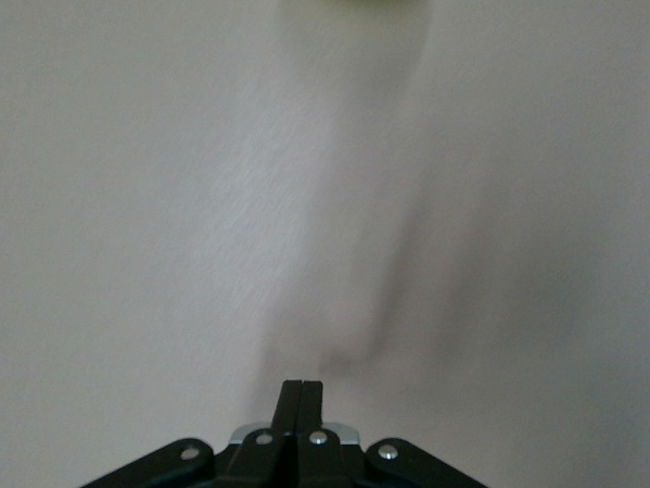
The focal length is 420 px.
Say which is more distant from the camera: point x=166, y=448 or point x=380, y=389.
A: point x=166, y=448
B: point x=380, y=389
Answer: B
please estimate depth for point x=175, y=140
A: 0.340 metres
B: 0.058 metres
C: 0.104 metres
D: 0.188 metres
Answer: D
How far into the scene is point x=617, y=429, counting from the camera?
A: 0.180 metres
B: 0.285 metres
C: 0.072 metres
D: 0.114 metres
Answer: A
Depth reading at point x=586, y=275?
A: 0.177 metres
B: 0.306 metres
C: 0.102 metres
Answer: A
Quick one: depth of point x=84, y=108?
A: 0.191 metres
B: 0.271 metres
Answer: A
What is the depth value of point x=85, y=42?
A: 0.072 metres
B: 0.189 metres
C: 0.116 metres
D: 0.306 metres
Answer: B
